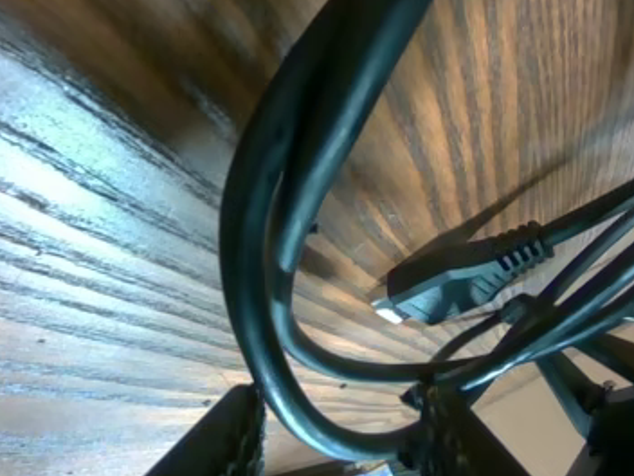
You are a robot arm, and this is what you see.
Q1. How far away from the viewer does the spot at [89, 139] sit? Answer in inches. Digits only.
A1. 2.8

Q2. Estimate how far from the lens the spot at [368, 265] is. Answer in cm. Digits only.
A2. 14.7

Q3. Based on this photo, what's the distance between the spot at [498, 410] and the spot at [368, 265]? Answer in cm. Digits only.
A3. 90.2

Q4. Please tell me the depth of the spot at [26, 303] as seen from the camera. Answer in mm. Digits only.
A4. 96

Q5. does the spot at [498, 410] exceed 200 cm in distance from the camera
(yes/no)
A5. No.

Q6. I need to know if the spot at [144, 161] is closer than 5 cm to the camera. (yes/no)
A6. No.

